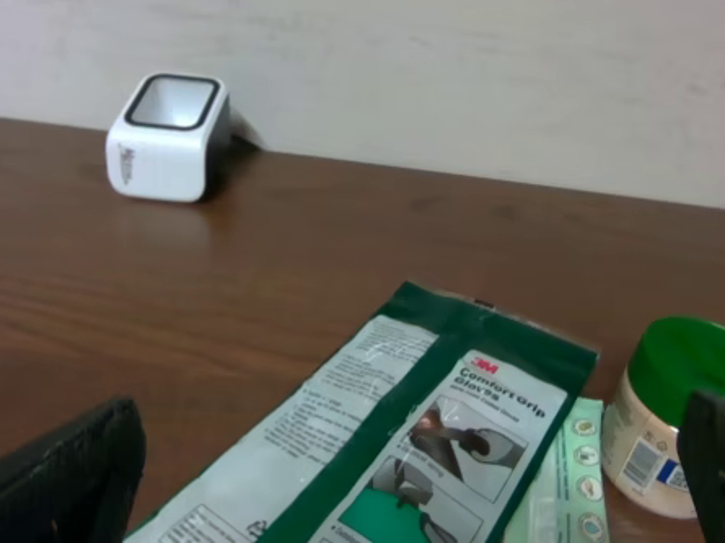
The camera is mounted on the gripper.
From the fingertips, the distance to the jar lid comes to 0.211 metres.
